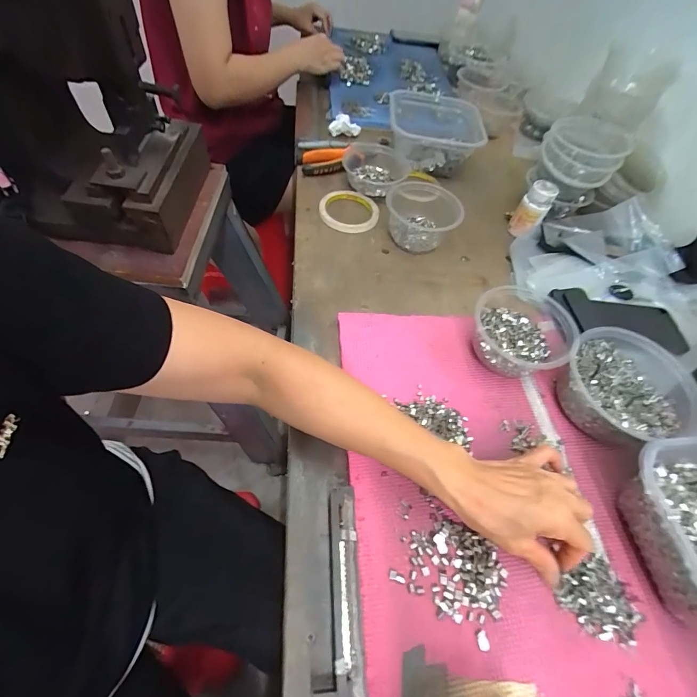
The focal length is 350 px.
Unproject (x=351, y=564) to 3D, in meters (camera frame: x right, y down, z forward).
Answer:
(0.002, 0.180, 0.295)

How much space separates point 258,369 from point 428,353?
22.4 centimetres

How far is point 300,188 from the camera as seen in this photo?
0.612m

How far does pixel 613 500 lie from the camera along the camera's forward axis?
1.204 ft

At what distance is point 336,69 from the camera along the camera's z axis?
79.5 cm

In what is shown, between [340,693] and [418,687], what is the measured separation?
6.4 centimetres

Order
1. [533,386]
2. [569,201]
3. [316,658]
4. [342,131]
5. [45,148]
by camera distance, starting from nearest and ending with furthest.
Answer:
[316,658], [533,386], [45,148], [569,201], [342,131]

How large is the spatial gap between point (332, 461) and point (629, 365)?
0.358 meters

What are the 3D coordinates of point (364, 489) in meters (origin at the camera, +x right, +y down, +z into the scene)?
(0.015, 0.138, 0.346)

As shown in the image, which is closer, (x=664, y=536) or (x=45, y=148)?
(x=664, y=536)

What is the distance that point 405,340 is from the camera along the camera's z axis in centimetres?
45.2

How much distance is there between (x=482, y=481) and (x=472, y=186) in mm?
577

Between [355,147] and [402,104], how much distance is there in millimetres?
145

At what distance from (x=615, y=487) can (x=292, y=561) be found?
338 millimetres

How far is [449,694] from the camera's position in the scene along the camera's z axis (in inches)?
10.69

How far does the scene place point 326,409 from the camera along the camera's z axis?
316 mm

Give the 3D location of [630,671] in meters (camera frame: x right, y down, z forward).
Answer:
(0.233, 0.266, 0.292)

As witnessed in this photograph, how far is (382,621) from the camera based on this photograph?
0.292 meters

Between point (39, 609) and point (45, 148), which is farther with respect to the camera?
point (45, 148)

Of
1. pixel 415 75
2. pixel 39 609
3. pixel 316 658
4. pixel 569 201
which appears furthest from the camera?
pixel 415 75

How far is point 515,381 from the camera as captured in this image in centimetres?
42.8

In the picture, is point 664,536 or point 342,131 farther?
point 342,131

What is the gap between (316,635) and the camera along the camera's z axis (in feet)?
0.946
